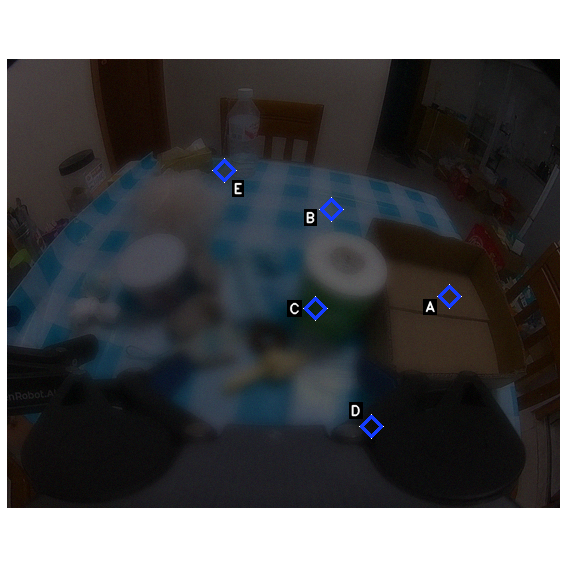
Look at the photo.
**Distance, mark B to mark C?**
30.1 centimeters

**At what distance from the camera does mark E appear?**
58.9 centimeters

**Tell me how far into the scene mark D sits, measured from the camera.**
6.2 centimeters

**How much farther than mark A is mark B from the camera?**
14.0 centimeters

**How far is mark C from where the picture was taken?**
28.5 centimeters

